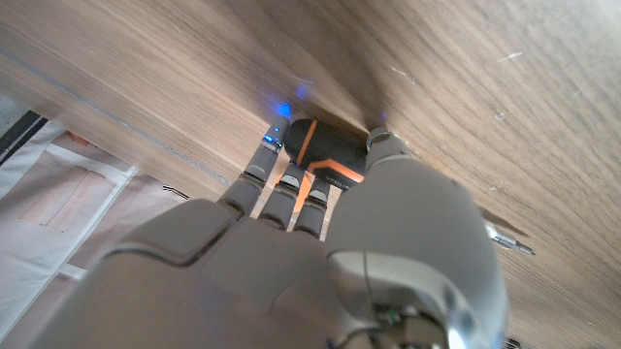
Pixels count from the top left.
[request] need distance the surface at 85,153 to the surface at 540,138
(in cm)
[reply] approx 76.4cm
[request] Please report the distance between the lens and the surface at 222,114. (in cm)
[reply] 20.6cm or so.
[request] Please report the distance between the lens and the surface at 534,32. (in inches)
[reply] I'd estimate 3.2in.
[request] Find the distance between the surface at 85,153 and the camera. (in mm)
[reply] 506mm from the camera.
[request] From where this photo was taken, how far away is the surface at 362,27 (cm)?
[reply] I'd estimate 10.3cm.
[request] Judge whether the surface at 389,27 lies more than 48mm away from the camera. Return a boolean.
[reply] True
